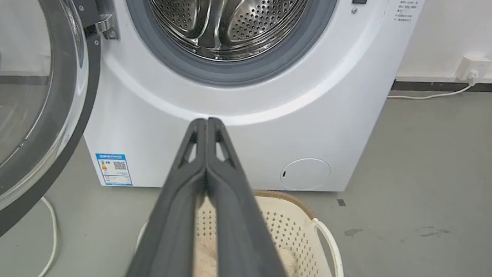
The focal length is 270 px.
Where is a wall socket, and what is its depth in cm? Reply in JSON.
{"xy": [476, 63], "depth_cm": 98.1}
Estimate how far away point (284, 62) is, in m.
0.489
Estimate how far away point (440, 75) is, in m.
1.057
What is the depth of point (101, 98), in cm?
52.5
